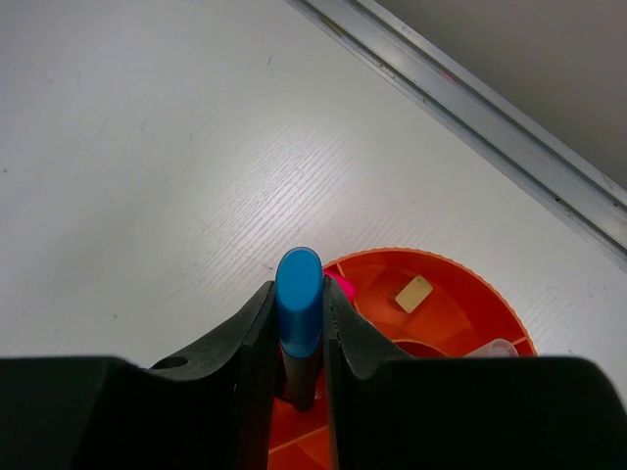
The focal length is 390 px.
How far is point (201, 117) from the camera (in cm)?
31.5
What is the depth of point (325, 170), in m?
0.307
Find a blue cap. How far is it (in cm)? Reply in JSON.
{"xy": [299, 271], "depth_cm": 13.0}
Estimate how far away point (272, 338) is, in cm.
12.8
